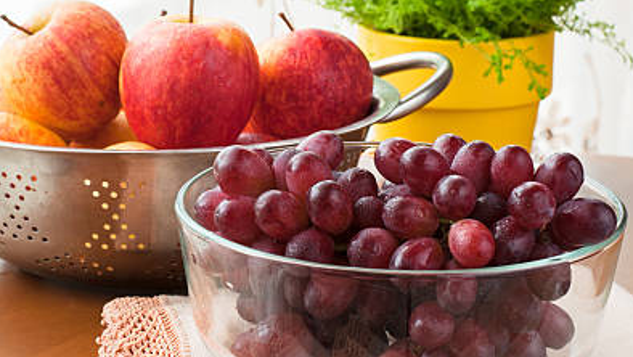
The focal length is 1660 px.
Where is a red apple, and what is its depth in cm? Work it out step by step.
Location: (65, 68)
Edge pixels: (49, 127), (84, 2)
Size in pixels = √((84 − 49)² + (127 − 2)²) = 130 px
Real size ≈ 7.2 cm
Depth = focal length × real size / size in pixels = 1660 × 7.2 / 130 = 91.9 cm
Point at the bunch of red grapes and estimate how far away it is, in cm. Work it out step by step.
Location: (400, 235)
Edge pixels: (217, 258), (603, 238)
Size in pixels = √((603 − 217)² + (258 − 238)²) = 387 px
Real size ≈ 16.5 cm
Depth = focal length × real size / size in pixels = 1660 × 16.5 / 387 = 70.8 cm
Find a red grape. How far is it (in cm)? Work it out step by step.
Location: (275, 343)
Edge pixels: (232, 351), (309, 335)
Size in pixels = √((309 − 232)² + (351 − 335)²) = 79 px
Real size ≈ 3.4 cm
Depth = focal length × real size / size in pixels = 1660 × 3.4 / 79 = 71.4 cm
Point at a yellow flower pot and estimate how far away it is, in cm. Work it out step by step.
Location: (466, 89)
Edge pixels: (368, 58), (550, 90)
Size in pixels = √((550 − 368)² + (90 − 58)²) = 185 px
Real size ≈ 12.0 cm
Depth = focal length × real size / size in pixels = 1660 × 12.0 / 185 = 107.7 cm
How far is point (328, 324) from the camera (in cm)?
70.2
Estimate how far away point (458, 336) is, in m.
0.693
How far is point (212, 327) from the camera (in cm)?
75.0
